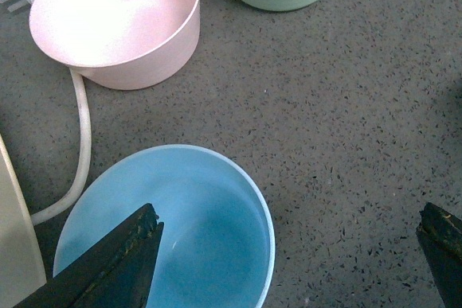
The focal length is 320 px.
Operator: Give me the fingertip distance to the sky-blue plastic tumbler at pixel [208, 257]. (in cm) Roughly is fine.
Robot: 10cm.
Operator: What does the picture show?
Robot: A light blue round container, part of a pink one and the edge of a green one sit on a speckled dark grey surface with a white cable, with black gripper fingers at the bottom and right edges.
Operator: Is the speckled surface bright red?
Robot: No, the speckled surface is dark grey.
